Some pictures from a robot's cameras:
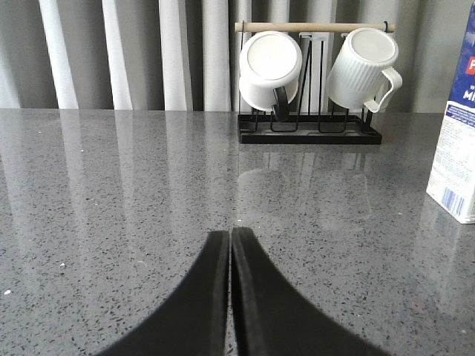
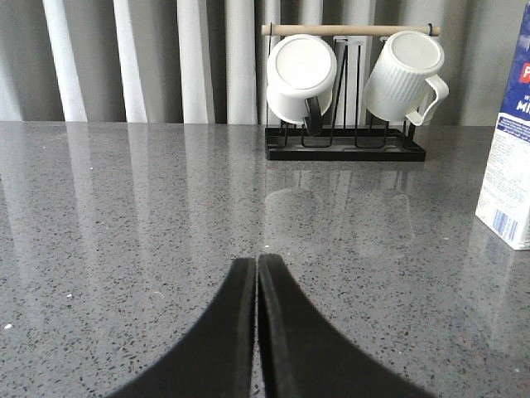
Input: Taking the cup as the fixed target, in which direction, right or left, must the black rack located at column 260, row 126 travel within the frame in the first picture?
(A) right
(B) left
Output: A
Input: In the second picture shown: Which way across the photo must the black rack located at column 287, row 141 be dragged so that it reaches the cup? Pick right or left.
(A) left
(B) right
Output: B
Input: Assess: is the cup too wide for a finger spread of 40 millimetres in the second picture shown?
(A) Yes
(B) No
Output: A
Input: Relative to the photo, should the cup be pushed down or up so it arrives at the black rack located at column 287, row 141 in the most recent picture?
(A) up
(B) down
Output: B
